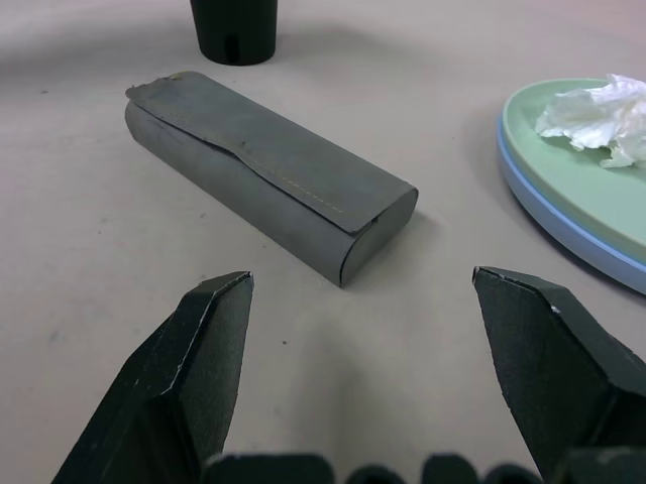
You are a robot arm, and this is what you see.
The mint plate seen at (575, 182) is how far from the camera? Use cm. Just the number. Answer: 22.1
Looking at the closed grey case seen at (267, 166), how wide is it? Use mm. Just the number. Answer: 52
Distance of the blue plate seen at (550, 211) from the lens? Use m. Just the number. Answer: 0.173
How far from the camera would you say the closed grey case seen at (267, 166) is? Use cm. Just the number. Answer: 17.1
